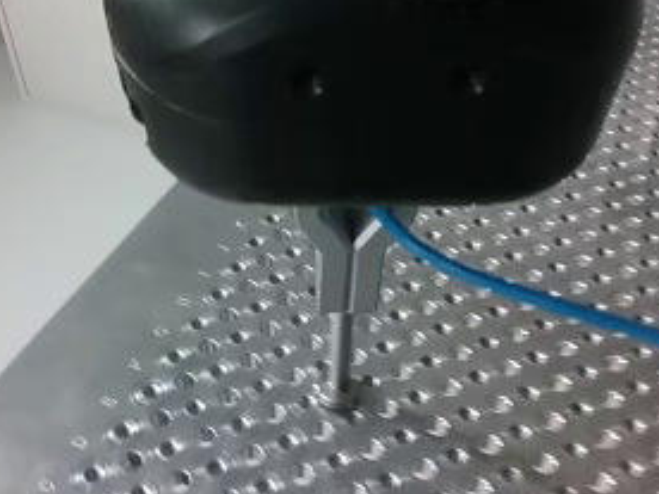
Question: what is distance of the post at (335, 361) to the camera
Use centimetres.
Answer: 27.6

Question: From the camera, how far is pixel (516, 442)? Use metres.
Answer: 0.279

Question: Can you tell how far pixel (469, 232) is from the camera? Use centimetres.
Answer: 37.0

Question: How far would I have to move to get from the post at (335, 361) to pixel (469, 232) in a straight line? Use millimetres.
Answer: 126

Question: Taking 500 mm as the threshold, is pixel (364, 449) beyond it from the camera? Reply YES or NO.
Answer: NO

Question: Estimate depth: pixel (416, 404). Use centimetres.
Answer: 29.0

